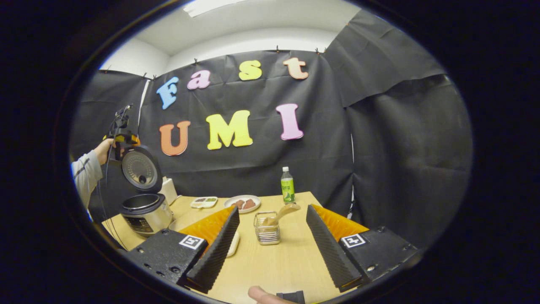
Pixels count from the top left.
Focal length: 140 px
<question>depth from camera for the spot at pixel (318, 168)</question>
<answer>981 millimetres</answer>
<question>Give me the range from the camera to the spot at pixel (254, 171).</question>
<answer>999 millimetres</answer>
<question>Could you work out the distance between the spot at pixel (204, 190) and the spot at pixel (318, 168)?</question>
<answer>907 millimetres</answer>
